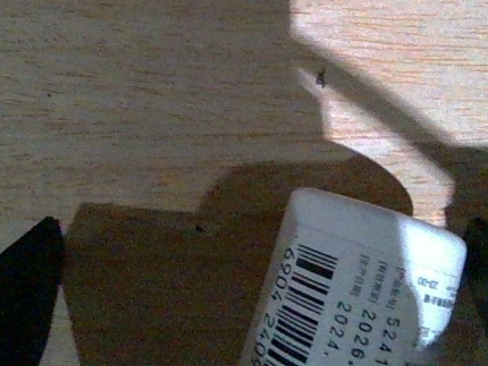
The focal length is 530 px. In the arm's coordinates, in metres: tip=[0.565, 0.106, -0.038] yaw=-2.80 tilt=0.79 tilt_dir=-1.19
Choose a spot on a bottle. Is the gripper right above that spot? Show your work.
Bottle: pixel (341, 352)
Spot straight below the gripper: (257, 239)
Error right in the picture ≈ 0.012 m
Error up in the picture ≈ -0.018 m
Picture right, in the arm's axes = (cos(yaw), sin(yaw)) = (cos(-2.80), sin(-2.80)) = (-0.942, -0.335)
Picture up, in the arm's axes = (-sin(yaw), cos(yaw)) = (0.335, -0.942)
Move = error right · picture right + error up · picture up = 0.012 · (-0.942, -0.335) + (-0.018) · (0.335, -0.942) = (-0.017, 0.013) m
Goal = tip + move = (0.565, 0.106) + (-0.017, 0.013) = (0.548, 0.119) m
Distance to move = √((-0.017)² + 0.013²) = 0.021 m
Lined up (within 0.02 m)? 0.021 ≥ 0.02, so no
